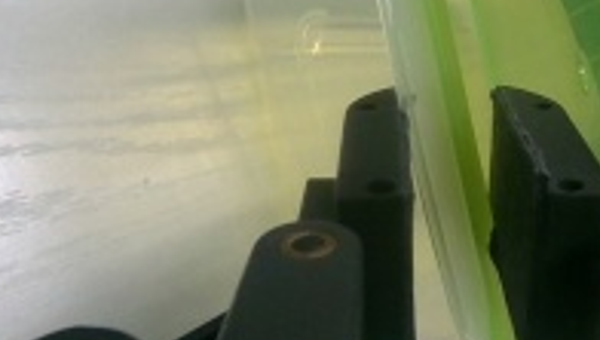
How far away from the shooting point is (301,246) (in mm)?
78

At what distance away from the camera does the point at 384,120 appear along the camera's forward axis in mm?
106

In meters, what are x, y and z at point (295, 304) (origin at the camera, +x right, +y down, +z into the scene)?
(0.000, 0.013, 0.066)

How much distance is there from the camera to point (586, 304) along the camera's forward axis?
82 mm

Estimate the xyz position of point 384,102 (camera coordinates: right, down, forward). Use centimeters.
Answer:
(1.5, -1.2, 11.6)

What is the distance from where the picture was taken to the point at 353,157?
3.71 inches

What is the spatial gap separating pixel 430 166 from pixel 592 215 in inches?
1.71

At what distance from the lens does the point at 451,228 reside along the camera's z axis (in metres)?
0.121

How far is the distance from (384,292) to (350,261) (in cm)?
1.5

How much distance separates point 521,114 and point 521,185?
0.016m

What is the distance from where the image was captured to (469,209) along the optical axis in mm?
117

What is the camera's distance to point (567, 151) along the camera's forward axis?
0.089 m

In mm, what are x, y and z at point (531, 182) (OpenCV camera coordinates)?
(31, 2, 85)

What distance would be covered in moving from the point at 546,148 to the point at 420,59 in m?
0.038

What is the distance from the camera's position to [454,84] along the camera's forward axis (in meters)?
0.120

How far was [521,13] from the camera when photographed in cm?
19.9
